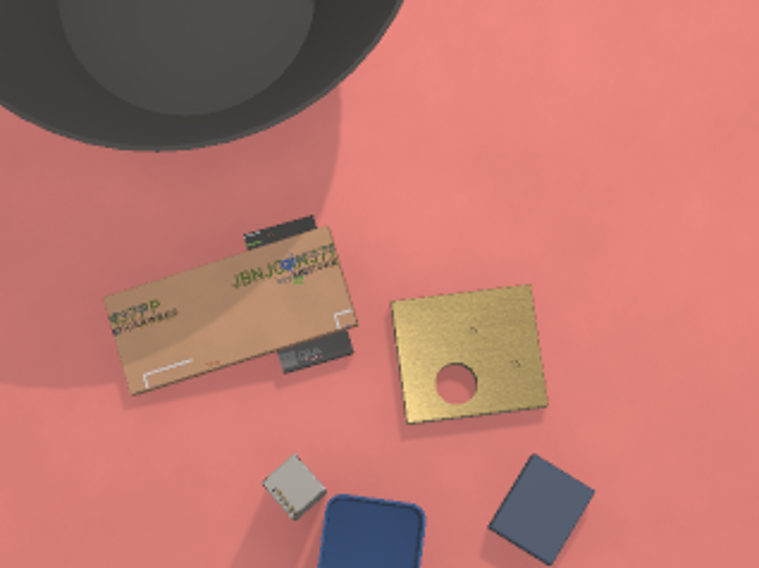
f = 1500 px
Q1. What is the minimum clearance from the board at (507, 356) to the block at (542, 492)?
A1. Around 2.5cm

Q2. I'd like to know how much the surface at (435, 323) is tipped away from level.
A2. Around 0 deg

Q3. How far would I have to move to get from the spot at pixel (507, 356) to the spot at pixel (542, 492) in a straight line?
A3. Around 7.6cm

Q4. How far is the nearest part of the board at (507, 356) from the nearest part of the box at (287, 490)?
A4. Around 5.7cm

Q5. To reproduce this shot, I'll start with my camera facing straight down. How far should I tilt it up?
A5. Around 10 deg

